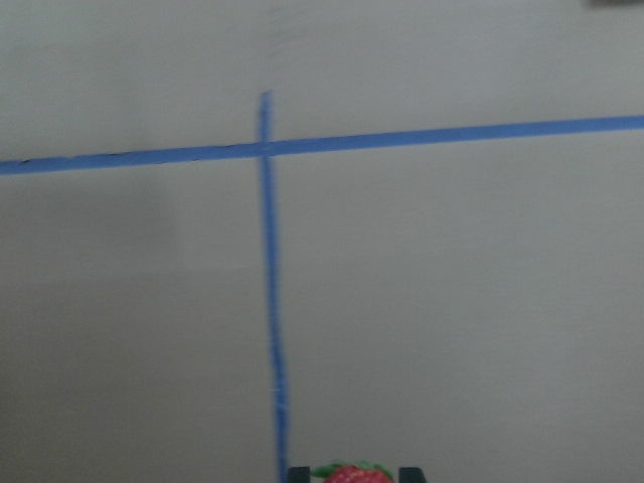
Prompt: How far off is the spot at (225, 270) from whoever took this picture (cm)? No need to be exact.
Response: 32 cm

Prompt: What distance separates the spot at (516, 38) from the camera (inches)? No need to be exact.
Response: 13 in

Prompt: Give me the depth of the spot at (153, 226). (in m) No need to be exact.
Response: 0.31 m

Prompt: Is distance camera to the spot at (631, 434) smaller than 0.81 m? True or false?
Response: true

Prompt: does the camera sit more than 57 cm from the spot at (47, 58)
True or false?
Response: false

